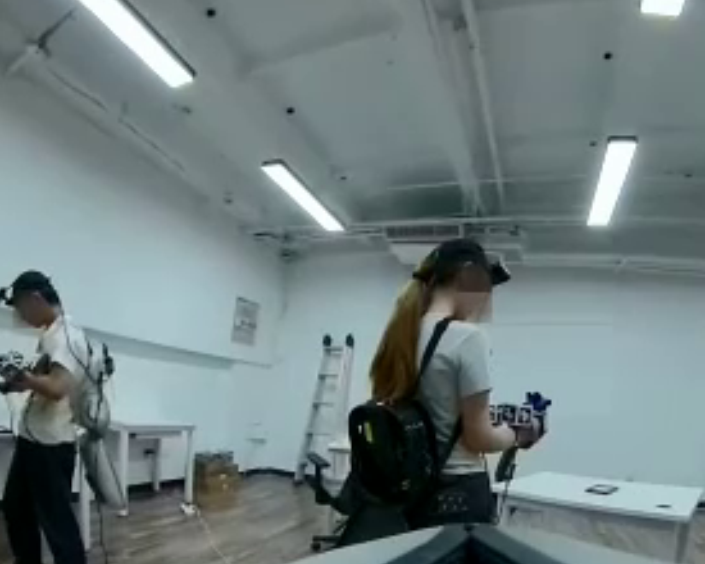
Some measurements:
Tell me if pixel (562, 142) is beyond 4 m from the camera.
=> No.
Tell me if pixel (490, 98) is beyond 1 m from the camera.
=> Yes.
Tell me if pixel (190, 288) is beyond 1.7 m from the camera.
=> Yes.
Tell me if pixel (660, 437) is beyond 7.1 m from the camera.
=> No.
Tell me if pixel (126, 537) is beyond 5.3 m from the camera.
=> No.
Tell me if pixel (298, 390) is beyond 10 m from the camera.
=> No.
